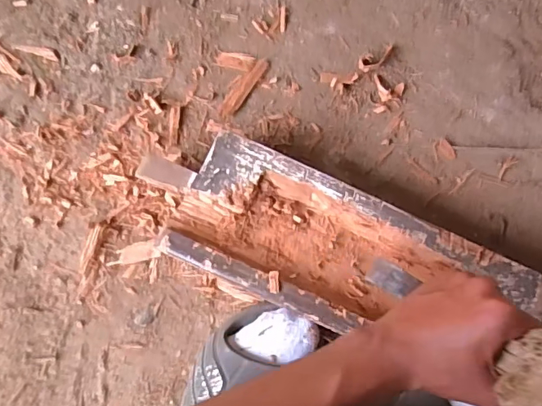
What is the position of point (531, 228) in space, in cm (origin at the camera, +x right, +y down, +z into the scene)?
(29.3, 2.8, 50.0)

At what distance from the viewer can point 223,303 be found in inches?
21.31

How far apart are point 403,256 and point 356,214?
0.221 feet

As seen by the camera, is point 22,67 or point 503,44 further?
point 22,67

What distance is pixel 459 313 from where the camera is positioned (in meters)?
0.316

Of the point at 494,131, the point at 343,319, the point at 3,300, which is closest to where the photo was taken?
the point at 343,319

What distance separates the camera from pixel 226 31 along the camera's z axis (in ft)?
1.859

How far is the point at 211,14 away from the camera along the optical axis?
1.868ft

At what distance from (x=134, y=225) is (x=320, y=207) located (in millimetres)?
204

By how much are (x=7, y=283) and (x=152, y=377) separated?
0.586 ft

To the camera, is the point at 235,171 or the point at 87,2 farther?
the point at 87,2

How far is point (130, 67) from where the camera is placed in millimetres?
576

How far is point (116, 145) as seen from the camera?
22.42 inches

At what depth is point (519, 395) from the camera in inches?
11.00

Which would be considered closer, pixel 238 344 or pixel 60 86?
pixel 238 344

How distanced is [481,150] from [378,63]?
5.98 inches

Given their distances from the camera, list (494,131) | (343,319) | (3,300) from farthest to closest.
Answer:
1. (3,300)
2. (494,131)
3. (343,319)

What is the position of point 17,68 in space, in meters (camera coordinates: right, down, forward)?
(-0.261, -0.143, 0.588)

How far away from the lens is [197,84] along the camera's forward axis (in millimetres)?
568

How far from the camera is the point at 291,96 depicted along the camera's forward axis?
55.2 centimetres

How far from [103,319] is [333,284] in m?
0.249

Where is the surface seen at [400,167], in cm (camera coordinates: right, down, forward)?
(14.6, -3.9, 52.8)

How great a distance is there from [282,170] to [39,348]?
1.037 ft
